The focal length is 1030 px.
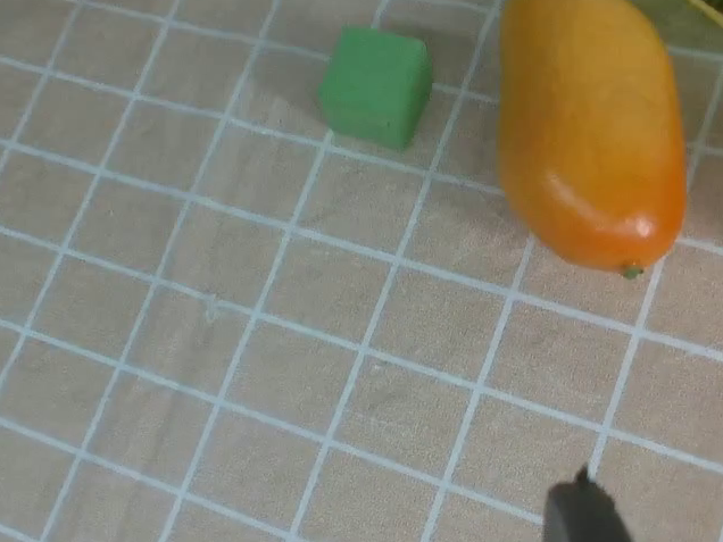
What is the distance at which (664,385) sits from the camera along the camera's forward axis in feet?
1.278

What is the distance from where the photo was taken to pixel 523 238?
1.373ft

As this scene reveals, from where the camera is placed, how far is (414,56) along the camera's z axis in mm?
415

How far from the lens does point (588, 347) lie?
1.309ft

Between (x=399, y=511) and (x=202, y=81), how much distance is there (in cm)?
21.3

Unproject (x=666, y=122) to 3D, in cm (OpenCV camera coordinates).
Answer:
(10.7, -5.2, 37.4)

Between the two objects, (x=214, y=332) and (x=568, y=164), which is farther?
(x=214, y=332)

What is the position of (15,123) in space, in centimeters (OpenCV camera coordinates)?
(-16.3, -7.0, 47.8)

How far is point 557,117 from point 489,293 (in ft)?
0.252

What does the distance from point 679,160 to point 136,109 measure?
0.778ft

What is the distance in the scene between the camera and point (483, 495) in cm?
38.6

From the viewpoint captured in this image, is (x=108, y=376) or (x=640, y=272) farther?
(x=108, y=376)

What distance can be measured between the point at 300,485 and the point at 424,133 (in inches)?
6.17

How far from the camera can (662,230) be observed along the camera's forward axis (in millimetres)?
368

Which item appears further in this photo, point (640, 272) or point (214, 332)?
point (214, 332)

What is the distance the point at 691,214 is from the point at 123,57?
10.26 inches

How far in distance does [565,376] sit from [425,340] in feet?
0.180

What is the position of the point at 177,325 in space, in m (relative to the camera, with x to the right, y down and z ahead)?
(-0.077, 0.023, 0.430)

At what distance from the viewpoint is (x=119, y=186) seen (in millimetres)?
457

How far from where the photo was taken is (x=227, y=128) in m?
0.458

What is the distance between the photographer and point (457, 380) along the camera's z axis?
1.320 ft
